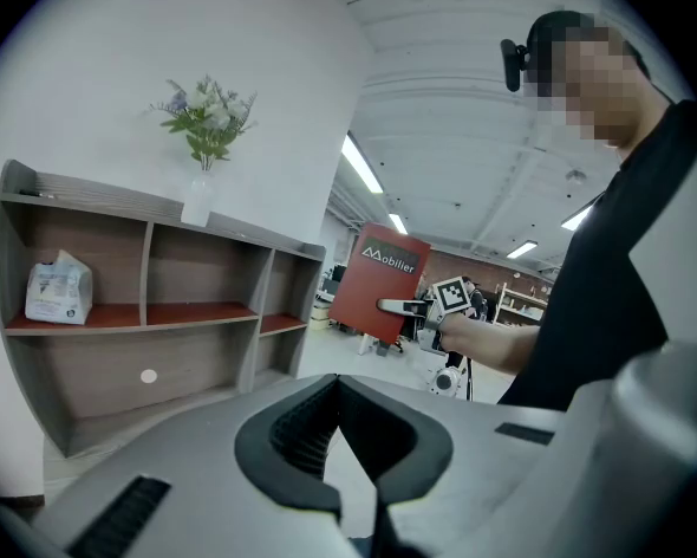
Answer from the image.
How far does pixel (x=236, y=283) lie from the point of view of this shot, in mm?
529 mm
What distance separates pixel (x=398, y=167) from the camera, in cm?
237.5 cm
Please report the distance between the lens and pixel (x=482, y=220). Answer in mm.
3013 mm
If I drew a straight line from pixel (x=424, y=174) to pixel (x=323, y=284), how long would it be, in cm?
237.1 cm
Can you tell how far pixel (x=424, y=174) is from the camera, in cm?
235.3 cm
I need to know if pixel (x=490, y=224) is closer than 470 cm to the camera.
yep
